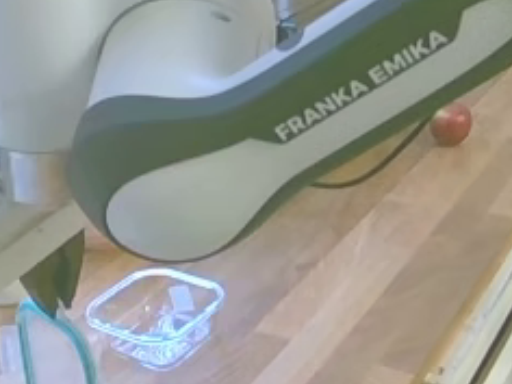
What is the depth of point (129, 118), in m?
0.385
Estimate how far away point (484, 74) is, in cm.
36.3
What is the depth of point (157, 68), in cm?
40.3
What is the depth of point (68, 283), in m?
0.663
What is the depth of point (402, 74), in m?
0.356
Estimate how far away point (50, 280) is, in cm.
63.8
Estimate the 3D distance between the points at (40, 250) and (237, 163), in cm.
24.8
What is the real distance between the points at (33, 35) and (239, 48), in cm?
10.2
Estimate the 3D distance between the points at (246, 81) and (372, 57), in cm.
5.8
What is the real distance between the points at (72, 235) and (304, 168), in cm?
28.1
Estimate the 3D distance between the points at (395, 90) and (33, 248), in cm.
30.4
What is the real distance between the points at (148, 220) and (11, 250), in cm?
19.3
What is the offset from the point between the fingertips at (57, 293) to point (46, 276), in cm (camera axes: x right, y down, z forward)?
0.4, -1.7, -5.6
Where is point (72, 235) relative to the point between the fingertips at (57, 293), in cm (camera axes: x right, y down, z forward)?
2.4, -4.7, -6.1
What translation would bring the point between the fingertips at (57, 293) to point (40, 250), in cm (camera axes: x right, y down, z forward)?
1.0, -3.7, -10.1
